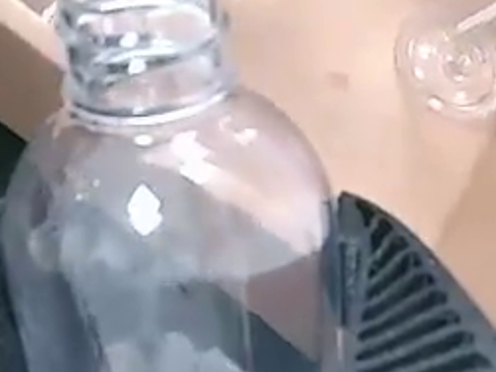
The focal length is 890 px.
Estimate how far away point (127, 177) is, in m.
0.110
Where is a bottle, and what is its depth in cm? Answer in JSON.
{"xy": [166, 228], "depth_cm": 10.9}
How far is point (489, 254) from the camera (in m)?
0.225
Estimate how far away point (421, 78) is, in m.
0.273
